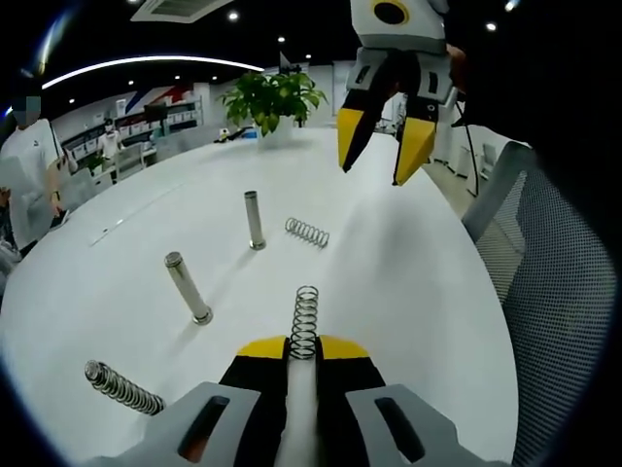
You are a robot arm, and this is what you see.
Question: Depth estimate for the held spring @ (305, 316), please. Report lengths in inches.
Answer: approx. 5.4 in

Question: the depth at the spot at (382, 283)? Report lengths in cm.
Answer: approx. 16.3 cm

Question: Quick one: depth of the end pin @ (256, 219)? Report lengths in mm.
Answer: approx. 188 mm

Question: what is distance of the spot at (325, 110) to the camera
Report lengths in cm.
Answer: approx. 467.1 cm

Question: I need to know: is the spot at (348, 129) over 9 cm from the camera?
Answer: yes

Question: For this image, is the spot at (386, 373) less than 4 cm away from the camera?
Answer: no

